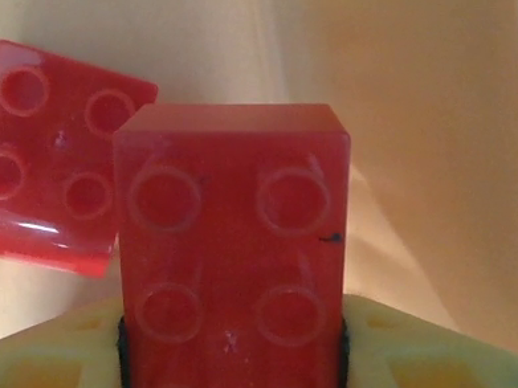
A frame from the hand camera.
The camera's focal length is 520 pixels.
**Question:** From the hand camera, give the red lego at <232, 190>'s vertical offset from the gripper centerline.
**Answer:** 3.5 cm up

